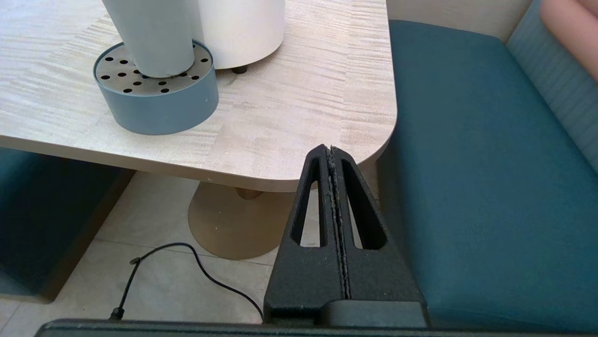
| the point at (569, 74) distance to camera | 86 cm |
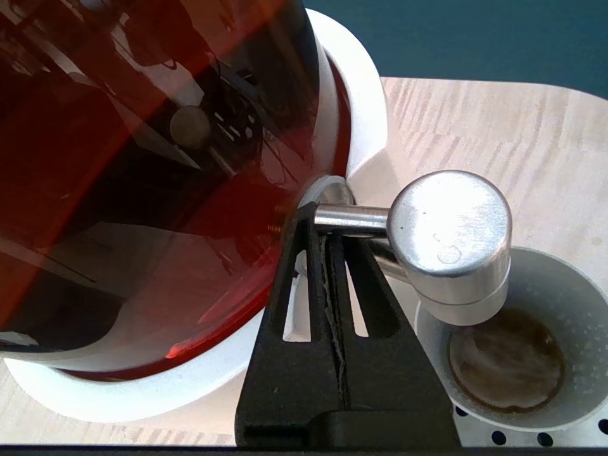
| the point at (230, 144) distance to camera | 12 cm |
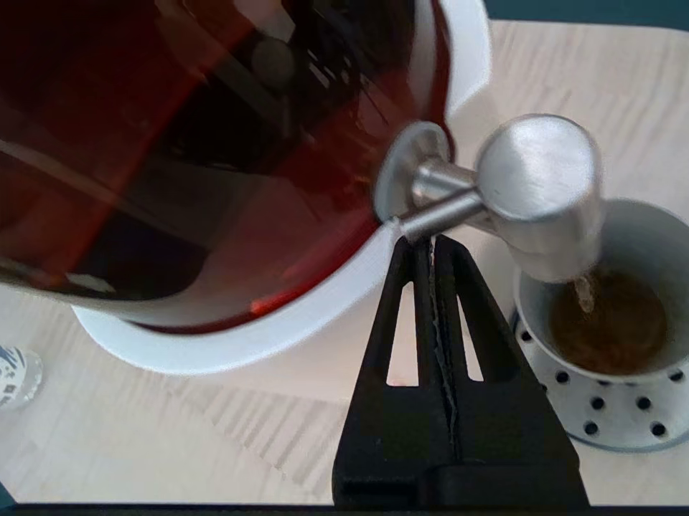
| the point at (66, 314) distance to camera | 60 cm |
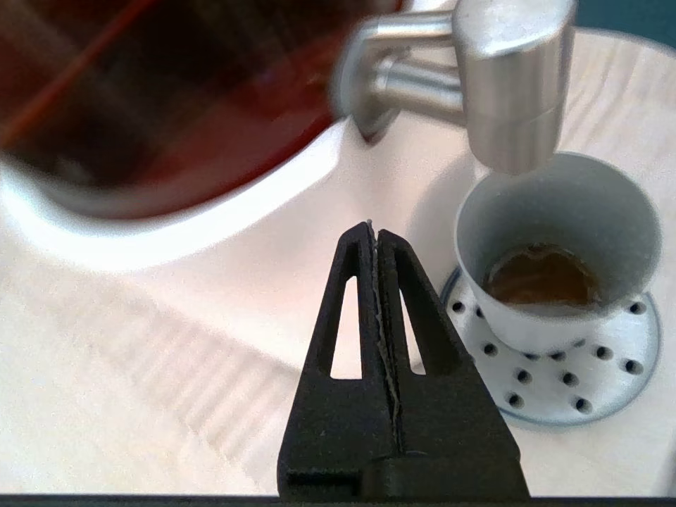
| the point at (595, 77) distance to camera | 38 cm |
